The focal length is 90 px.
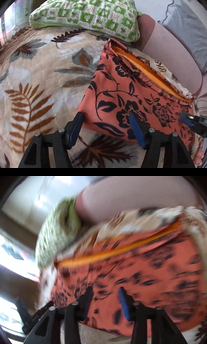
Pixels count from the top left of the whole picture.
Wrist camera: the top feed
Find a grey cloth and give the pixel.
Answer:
[190, 27]

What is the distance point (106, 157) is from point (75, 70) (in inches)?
7.54

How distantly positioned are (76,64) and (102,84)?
0.094 metres

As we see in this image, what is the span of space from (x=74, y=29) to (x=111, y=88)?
0.300 meters

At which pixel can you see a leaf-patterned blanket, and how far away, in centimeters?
[36,78], 14.6 centimeters

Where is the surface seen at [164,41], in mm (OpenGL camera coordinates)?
(333, 242, -341)

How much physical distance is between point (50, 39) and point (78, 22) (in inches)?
4.59

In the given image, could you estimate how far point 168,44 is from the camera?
1.126 ft

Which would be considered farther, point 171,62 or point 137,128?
point 171,62

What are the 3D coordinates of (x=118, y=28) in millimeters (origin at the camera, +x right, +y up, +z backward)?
(51, 204, -263)

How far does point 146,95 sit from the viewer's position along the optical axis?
19.9 centimetres

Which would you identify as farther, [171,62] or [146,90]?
[171,62]

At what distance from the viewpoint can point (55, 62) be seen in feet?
0.607

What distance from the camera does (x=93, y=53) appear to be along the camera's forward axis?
0.796 ft

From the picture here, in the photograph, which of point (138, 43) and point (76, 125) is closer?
point (76, 125)

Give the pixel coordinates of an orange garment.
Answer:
(128,95)

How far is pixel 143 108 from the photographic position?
0.553 feet

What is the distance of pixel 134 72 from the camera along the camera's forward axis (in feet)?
0.717

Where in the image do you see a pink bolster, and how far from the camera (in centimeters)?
(169, 53), 36.0 centimeters

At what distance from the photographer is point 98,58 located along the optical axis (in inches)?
9.37

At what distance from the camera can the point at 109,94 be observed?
148 millimetres
